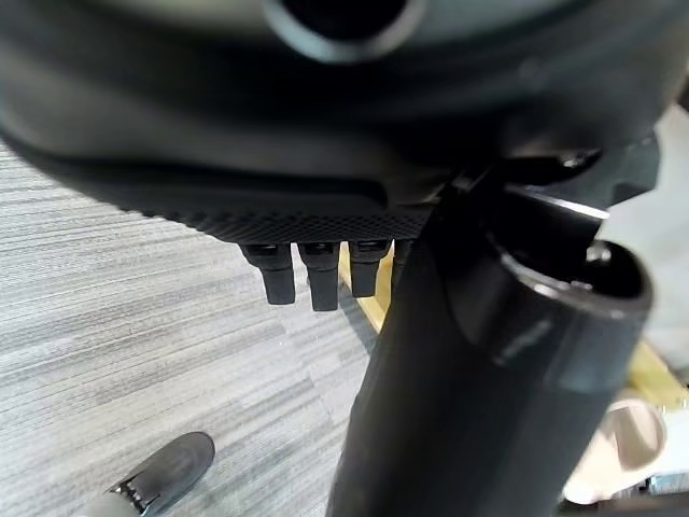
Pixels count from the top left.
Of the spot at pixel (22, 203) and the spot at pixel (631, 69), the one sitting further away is the spot at pixel (22, 203).
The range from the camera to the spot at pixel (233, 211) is 68 mm.
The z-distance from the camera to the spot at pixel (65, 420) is 476 mm.
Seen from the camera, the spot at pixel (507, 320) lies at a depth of 56 mm.
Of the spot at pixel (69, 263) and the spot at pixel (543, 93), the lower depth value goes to the spot at pixel (543, 93).
